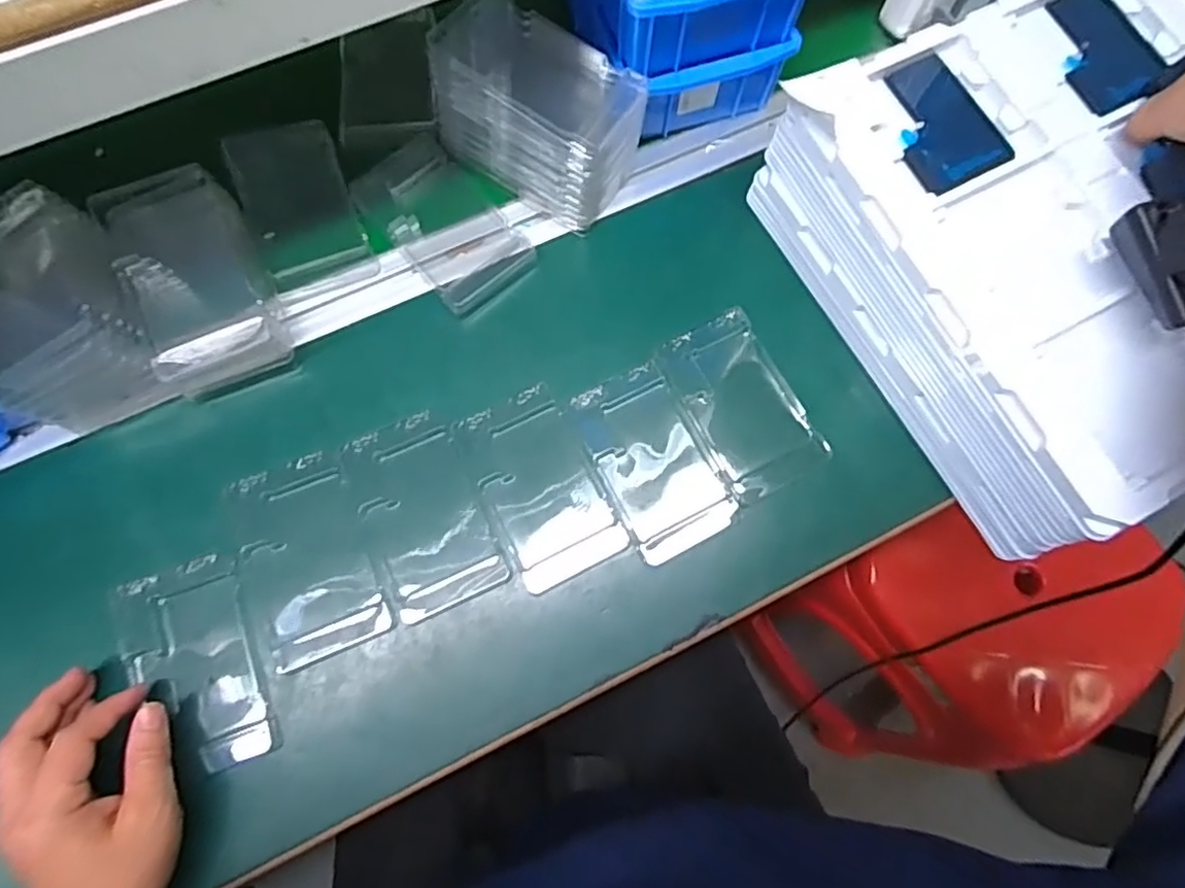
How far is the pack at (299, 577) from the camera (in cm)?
41.1
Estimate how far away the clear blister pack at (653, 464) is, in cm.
43.9
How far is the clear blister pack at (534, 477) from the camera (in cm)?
43.0
